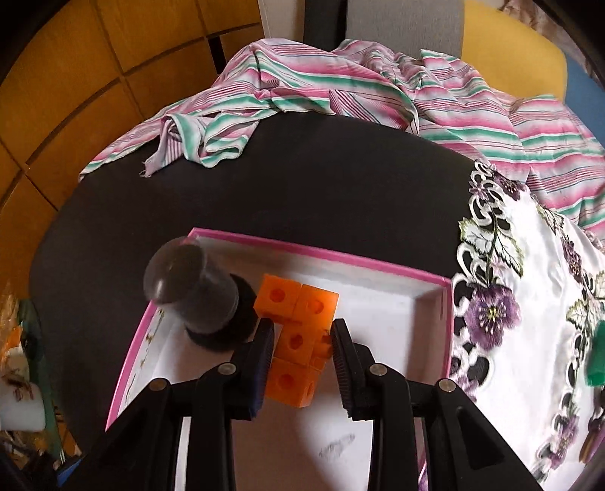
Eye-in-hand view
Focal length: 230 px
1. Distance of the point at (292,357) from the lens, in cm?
10.1 cm.
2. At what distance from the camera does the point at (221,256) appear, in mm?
173 mm.
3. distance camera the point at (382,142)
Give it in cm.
23.2 cm.
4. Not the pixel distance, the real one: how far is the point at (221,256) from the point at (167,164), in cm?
21.0 cm.
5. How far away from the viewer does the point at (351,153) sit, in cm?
22.6 cm.
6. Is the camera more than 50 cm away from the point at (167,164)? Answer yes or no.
No.
